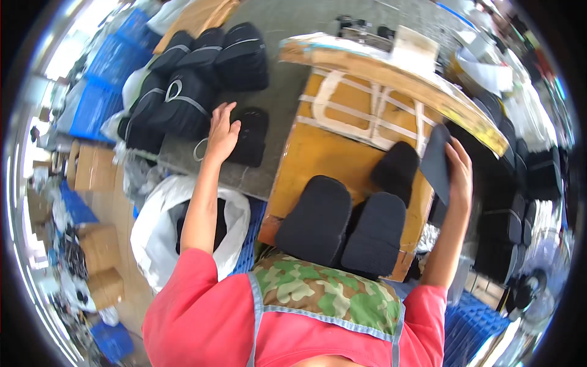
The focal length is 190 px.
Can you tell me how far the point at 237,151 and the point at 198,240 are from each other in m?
0.226

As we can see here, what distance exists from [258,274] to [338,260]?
15.0 centimetres

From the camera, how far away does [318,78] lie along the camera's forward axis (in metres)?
0.382

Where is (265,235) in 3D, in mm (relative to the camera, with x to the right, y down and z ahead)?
(-57, 95, 398)

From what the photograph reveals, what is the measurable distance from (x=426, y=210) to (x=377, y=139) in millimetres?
201

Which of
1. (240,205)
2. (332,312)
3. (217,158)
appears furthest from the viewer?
(240,205)

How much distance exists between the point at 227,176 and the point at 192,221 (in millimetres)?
157

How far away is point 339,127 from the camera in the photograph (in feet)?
1.239

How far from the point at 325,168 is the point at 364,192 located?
0.097m

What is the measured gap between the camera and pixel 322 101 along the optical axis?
38.2cm

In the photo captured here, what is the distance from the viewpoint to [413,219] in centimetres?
35.6

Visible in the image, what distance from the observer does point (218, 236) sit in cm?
58.5

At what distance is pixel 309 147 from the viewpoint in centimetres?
38.7

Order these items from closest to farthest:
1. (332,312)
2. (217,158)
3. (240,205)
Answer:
(332,312), (217,158), (240,205)

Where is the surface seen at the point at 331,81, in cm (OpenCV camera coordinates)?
(9.1, -25.8, 37.7)

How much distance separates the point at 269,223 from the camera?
1.310 feet

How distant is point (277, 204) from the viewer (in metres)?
0.396

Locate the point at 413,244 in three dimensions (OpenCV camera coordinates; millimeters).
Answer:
(279, 122, 356)

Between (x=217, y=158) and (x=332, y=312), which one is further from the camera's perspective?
(x=217, y=158)

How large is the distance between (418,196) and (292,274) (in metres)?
0.327

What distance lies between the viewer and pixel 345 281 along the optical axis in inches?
9.12

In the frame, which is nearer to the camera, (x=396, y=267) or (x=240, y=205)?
(x=396, y=267)
